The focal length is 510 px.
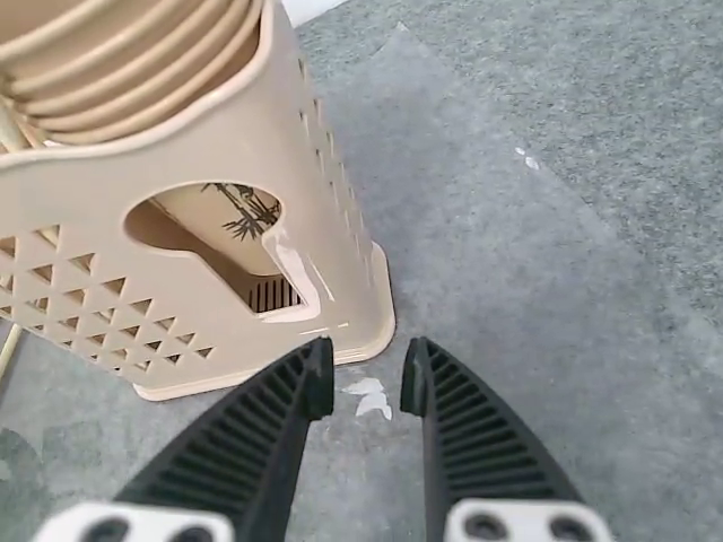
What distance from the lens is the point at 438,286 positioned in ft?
0.880

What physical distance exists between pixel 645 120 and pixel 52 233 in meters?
0.297

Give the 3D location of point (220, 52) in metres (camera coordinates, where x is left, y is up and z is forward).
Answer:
(0.036, 0.053, 0.124)

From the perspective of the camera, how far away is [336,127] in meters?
0.364

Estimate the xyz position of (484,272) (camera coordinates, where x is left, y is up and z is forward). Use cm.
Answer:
(-5.9, -0.1, 26.6)

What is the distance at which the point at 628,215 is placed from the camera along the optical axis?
26.1 centimetres

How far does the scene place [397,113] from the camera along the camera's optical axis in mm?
354

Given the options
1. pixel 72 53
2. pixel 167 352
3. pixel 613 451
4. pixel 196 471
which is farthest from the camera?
pixel 167 352

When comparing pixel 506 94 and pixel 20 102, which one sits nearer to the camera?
pixel 20 102

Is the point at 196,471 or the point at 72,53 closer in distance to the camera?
the point at 196,471

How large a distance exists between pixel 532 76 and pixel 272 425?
31.3 cm

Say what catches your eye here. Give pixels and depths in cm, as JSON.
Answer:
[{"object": "paper cups", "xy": [114, 68], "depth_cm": 11.4}, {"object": "basket", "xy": [329, 226], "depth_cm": 18.0}]

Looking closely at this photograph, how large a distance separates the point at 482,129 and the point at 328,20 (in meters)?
0.207

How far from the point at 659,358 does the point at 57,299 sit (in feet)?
0.791

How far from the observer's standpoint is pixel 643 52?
321 millimetres

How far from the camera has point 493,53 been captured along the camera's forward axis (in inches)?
14.18

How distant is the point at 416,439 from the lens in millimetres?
227

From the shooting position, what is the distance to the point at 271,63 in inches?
5.06
